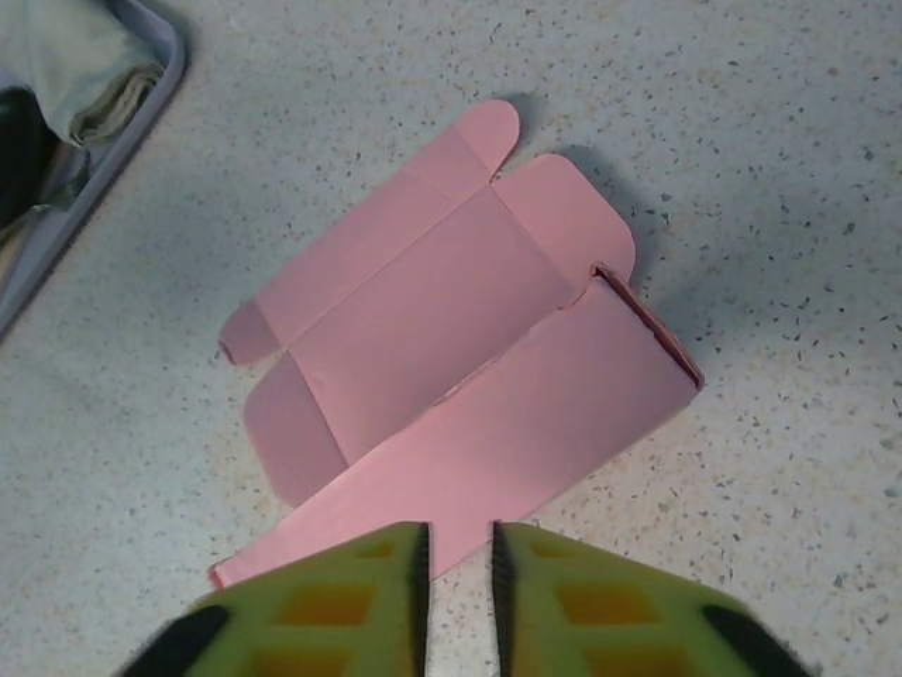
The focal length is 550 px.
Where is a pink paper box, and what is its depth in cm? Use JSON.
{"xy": [489, 423], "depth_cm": 15.8}
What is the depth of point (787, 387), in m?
0.215
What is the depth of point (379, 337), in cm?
28.6
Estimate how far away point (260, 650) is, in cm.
5.6
